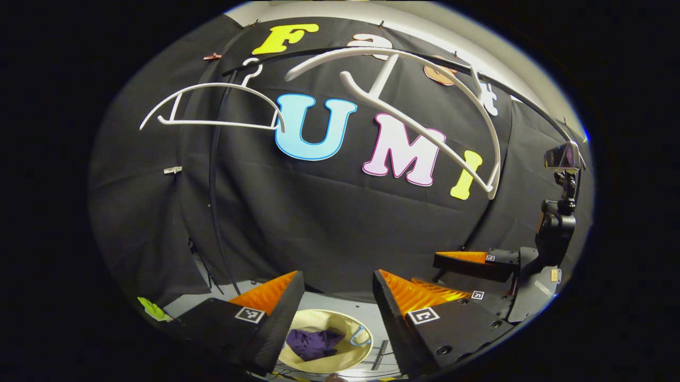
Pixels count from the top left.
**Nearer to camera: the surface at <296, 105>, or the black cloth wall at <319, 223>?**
The surface at <296, 105>

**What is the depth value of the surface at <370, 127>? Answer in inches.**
23.5 inches

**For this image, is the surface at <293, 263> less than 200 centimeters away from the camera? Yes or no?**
Yes

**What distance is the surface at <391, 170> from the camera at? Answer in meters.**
0.642 meters

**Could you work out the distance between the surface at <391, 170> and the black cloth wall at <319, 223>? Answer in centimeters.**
38.9 centimeters

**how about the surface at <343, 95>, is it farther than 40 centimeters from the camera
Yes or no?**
Yes

